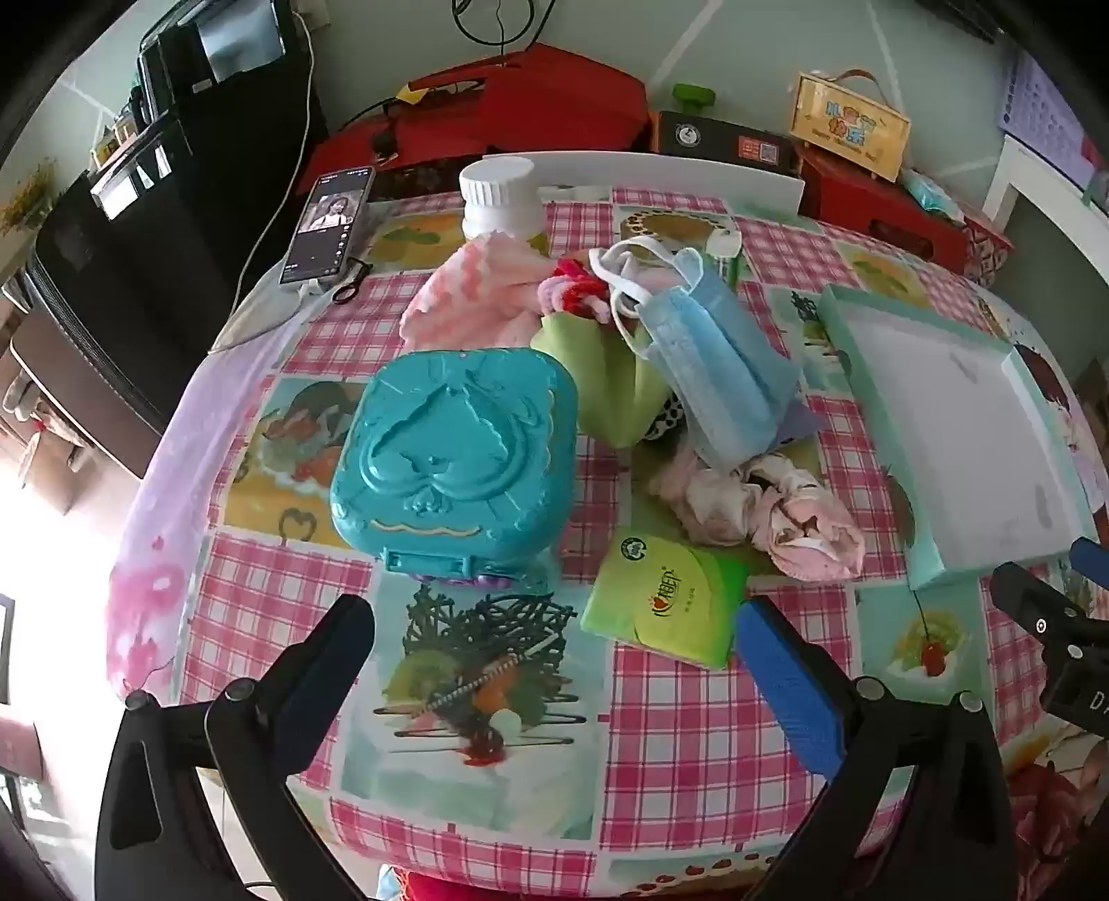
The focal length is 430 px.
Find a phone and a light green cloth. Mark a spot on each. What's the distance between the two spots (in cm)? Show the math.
Phone: pixel (325, 235), depth ≈ 32.5 cm
Light green cloth: pixel (622, 392), depth ≈ 18.5 cm
Gap across the image ≈ 32.2 cm
Depth gap = 32.5 - 18.5 = 14.0 cm
Straight-line distance = √(gap across the image² + depth gap²) = √(32.2² + 14.0²) = 35.1 cm
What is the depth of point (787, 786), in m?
0.125
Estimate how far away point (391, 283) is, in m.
0.312
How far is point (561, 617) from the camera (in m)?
0.181
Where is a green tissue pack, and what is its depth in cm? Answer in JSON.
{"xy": [660, 595], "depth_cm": 15.9}
